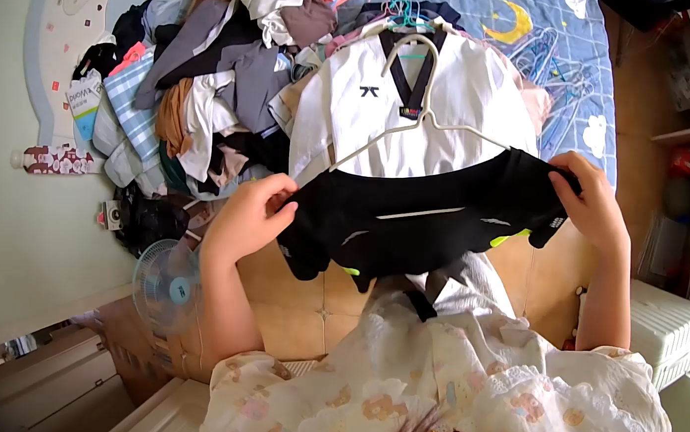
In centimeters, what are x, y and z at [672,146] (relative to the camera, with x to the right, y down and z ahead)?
(197.4, -36.9, 98.8)

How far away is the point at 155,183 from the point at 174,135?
290mm

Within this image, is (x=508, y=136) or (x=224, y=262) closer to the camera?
(x=224, y=262)

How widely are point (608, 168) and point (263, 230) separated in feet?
3.615

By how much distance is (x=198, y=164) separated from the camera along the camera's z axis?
92.5cm

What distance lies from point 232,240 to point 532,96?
2.887ft

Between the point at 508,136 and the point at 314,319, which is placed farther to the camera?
the point at 314,319

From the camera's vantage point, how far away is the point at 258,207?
0.338m

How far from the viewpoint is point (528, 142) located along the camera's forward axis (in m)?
0.734

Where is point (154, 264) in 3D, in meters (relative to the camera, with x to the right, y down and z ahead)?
(-0.796, 0.215, 1.072)

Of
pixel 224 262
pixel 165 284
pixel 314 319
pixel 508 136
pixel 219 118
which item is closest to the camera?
pixel 224 262

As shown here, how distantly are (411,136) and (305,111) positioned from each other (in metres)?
0.300

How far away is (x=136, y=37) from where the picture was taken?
91.0 cm

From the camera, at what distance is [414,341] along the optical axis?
38.2 cm

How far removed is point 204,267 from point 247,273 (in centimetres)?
126.2

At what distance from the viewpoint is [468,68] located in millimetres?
713

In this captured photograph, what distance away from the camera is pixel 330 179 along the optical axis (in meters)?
0.351

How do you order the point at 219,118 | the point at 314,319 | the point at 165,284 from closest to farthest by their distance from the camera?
the point at 219,118
the point at 165,284
the point at 314,319

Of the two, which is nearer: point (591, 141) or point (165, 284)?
point (591, 141)

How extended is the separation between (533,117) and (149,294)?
1513mm

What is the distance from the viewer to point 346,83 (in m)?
0.766

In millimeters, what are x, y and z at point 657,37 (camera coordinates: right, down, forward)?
(1567, -891, 702)

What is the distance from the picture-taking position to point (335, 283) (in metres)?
1.458
